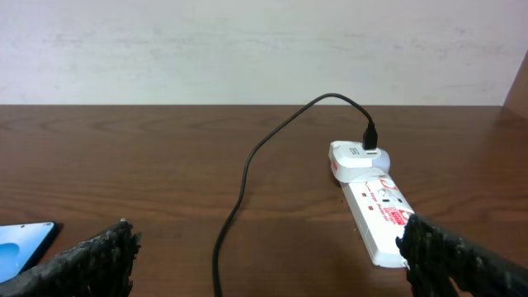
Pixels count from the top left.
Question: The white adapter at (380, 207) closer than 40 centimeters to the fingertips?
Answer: Yes.

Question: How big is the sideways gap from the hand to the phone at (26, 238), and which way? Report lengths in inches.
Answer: That's 9.8 inches to the left.

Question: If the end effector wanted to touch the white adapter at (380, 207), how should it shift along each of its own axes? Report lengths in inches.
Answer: Move the gripper 5.3 inches to the right, 4.6 inches down and 6.9 inches forward.

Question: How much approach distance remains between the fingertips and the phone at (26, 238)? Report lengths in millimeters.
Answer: About 141 millimeters.

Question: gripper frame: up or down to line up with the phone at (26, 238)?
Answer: In gripper coordinates, the vertical direction toward the phone at (26, 238) is down.

